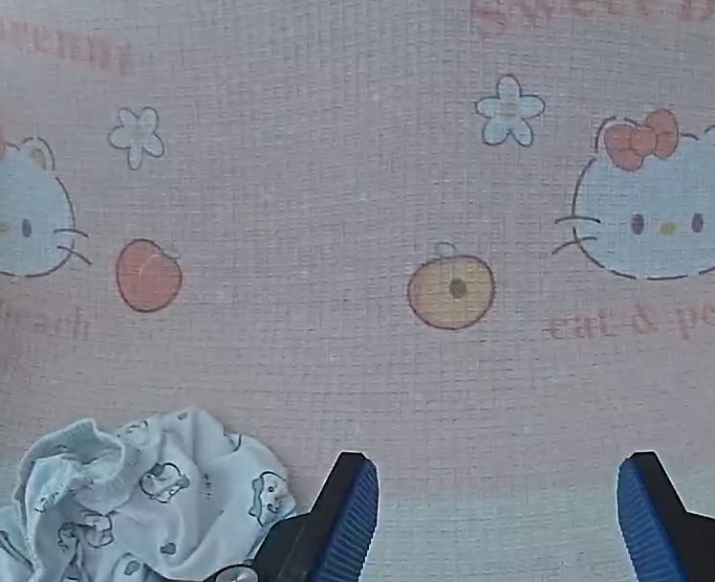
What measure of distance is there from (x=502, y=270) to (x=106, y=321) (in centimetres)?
37.8

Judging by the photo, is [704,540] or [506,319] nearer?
[704,540]

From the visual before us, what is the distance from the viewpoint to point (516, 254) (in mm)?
502

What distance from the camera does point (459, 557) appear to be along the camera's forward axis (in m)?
0.39

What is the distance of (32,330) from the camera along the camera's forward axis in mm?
531

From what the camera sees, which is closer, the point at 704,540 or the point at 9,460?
the point at 704,540

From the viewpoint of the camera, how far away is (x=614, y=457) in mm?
413

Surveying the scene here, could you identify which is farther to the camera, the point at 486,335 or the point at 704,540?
the point at 486,335

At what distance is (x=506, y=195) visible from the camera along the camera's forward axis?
487 mm

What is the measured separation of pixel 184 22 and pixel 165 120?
0.09m

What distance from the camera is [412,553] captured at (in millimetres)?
393

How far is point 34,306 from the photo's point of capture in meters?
0.54

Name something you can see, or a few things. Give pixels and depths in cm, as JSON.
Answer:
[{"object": "cartoon-cat blanket", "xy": [467, 157], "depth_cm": 47.8}]

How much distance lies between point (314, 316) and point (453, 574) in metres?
0.25

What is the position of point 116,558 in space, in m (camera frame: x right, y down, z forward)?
(-0.181, 0.181, 0.365)

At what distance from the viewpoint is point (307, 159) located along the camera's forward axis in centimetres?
49.2

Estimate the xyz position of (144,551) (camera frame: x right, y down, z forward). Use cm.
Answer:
(-15.9, 17.7, 37.2)

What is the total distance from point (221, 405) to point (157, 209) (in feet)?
0.60
